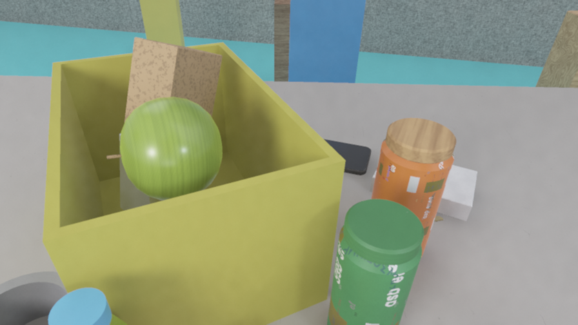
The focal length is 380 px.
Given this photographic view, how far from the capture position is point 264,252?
0.304 meters

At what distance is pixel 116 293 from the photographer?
0.849ft

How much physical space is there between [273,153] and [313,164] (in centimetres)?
12.6

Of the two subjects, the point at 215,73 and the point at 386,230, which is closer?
the point at 386,230

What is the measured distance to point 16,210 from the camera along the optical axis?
1.577 feet

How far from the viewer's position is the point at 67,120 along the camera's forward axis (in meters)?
0.369

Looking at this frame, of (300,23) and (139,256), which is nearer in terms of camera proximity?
(139,256)

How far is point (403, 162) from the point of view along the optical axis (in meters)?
0.349

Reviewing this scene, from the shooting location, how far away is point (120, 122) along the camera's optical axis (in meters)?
0.497

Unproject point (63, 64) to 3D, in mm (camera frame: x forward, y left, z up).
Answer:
(433, 254, 111)

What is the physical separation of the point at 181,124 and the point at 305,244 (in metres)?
0.139

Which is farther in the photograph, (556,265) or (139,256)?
(556,265)

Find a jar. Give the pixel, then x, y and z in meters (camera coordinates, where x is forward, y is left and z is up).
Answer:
(375, 264), at (0.267, -0.060, -0.071)

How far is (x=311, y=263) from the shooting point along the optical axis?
34.0 cm

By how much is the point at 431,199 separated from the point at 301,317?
16.8 cm

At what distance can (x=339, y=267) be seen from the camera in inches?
11.56

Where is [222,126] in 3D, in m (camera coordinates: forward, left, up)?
(0.567, 0.098, 0.053)

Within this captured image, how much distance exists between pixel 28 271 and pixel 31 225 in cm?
7.5
